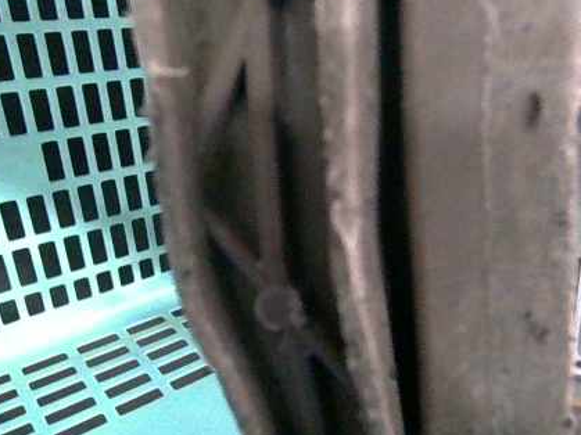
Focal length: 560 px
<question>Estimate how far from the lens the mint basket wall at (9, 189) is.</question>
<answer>Around 28.4 cm.</answer>
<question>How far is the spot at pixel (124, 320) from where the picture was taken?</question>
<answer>Depth: 33.1 cm.</answer>
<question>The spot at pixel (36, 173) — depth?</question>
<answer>It's about 29.1 cm away.</answer>
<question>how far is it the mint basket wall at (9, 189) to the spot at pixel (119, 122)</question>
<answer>Looks like 6.9 cm.</answer>
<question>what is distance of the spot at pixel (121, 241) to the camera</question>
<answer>Around 33.2 cm.</answer>
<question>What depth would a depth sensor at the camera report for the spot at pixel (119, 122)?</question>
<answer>Maybe 31.7 cm.</answer>
